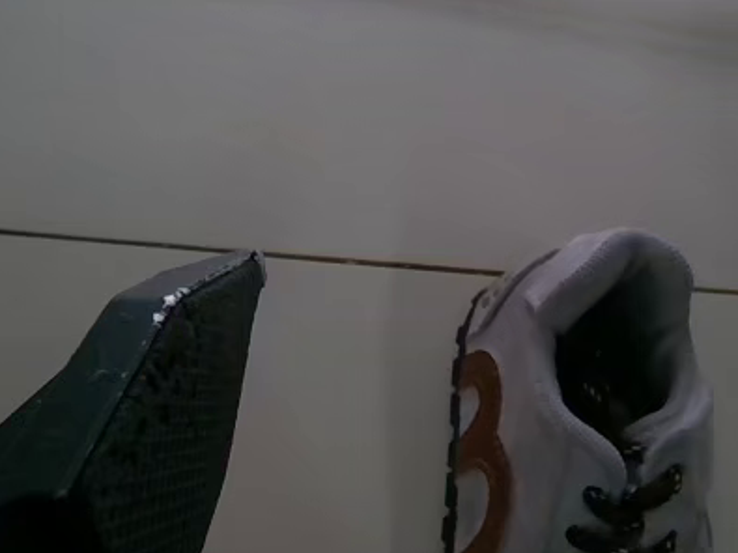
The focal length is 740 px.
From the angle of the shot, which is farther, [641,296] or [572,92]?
[572,92]

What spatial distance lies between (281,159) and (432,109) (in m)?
0.056

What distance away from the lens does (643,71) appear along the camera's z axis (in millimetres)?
270

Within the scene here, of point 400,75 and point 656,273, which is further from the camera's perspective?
point 400,75

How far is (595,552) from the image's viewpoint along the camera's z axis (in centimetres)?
16.5

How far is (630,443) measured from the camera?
168mm

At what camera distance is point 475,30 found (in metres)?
0.269

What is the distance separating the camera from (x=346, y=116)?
0.831 feet

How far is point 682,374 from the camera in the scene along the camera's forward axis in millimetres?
167

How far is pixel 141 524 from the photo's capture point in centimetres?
6.8

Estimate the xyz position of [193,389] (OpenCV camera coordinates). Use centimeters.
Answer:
(-1.8, 1.1, 7.9)

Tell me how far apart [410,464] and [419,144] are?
0.106 m

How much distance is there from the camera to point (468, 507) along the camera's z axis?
195 millimetres

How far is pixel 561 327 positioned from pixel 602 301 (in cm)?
1.5

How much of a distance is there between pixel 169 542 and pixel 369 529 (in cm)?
14.6

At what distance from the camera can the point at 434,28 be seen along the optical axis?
0.880ft

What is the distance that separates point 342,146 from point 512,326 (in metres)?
0.092

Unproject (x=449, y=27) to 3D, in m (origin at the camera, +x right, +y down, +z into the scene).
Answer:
(0.030, -0.094, 0.269)

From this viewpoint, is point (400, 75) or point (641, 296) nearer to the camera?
point (641, 296)

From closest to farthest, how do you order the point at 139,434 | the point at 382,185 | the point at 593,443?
the point at 139,434
the point at 593,443
the point at 382,185

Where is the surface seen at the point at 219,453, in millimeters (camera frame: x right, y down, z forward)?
(-17, 20, 86)

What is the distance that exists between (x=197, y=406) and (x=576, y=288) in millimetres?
128

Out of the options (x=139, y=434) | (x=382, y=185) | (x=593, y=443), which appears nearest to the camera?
(x=139, y=434)
